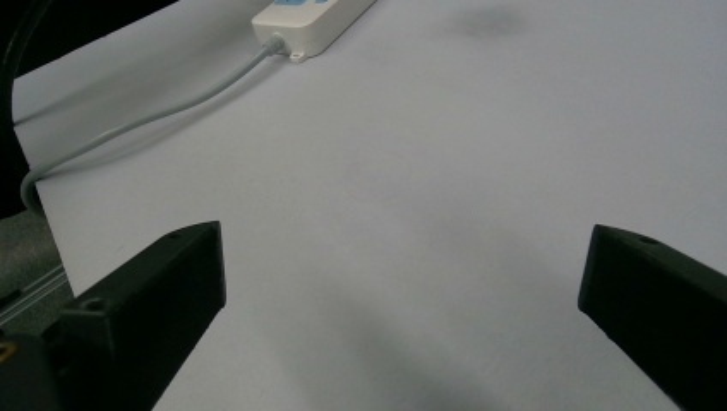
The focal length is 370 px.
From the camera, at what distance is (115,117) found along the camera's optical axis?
32.9cm

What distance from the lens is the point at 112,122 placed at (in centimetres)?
32.5

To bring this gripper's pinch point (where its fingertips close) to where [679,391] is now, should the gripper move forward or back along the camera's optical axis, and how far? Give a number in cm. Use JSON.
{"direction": "back", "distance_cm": 4.4}

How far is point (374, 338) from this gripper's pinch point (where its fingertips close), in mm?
65

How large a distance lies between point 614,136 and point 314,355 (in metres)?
0.186

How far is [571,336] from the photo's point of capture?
0.140 meters

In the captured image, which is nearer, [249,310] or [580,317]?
[580,317]

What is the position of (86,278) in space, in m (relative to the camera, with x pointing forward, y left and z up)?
(0.214, 0.160, -0.042)

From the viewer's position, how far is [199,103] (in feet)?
0.982

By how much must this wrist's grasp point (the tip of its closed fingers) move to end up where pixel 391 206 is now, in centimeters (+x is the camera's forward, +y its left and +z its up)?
(8.5, -0.7, 0.8)

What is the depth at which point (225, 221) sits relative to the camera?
0.218m

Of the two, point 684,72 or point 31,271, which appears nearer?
point 684,72

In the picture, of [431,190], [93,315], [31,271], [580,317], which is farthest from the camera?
[31,271]

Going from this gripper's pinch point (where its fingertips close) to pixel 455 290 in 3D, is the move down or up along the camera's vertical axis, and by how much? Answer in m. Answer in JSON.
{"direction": "down", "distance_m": 0.028}

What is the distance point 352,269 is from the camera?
0.179 meters

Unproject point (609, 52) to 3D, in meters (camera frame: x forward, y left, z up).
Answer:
(0.235, -0.158, 0.099)

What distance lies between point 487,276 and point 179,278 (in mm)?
127

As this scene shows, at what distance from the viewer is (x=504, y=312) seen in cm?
15.1

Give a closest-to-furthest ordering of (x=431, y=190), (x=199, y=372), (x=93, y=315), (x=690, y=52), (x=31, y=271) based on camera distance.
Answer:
1. (x=93, y=315)
2. (x=199, y=372)
3. (x=431, y=190)
4. (x=690, y=52)
5. (x=31, y=271)

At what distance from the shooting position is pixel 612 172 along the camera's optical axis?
0.180 metres

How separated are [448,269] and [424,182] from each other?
0.055 meters

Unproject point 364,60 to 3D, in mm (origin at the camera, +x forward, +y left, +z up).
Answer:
(293, -2, 115)

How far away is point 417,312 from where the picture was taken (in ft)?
0.522

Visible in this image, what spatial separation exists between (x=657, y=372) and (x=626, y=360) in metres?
0.072

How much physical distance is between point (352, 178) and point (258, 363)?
0.109 metres

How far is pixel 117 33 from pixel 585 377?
583mm

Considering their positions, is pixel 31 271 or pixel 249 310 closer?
pixel 249 310
